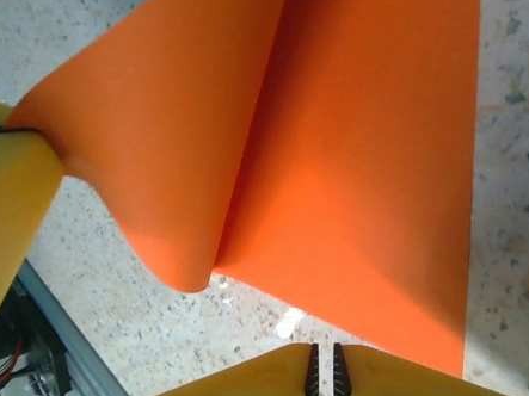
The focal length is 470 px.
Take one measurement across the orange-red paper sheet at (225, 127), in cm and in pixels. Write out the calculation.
Real span ≈ 9.4 cm
Endpoints: (11, 118), (471, 139)
Span in pixels = √((471 - 11)² + (139 - 118)²) = 460 px
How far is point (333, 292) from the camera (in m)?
0.124
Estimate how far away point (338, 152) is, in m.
0.110
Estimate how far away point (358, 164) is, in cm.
10.7
